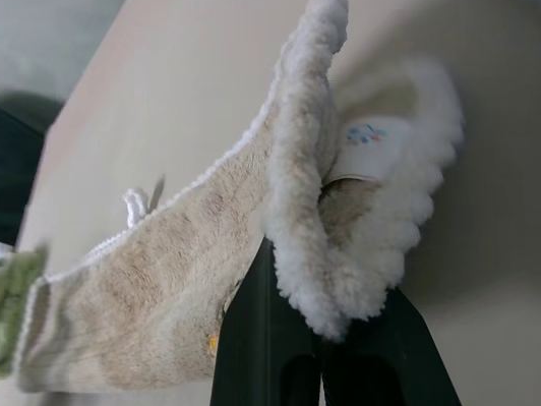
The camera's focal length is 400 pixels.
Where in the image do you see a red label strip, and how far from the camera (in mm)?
Not visible.

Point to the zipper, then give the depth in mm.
Not in view.

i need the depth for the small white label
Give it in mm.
100

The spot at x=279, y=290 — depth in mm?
63

